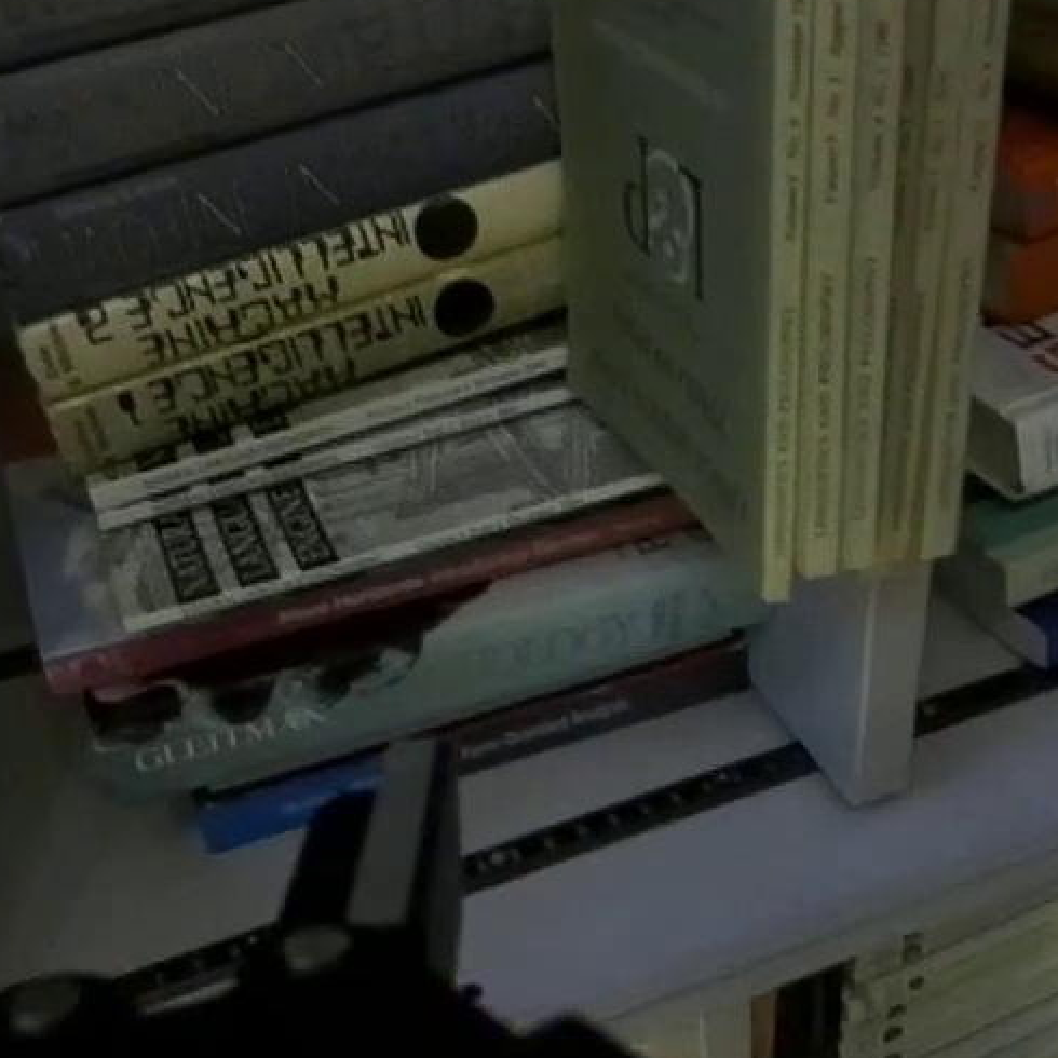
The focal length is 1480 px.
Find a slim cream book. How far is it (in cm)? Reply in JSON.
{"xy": [236, 301], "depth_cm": 51.5}
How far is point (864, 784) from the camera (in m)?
0.574
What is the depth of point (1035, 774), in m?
0.598
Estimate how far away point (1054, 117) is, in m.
0.627
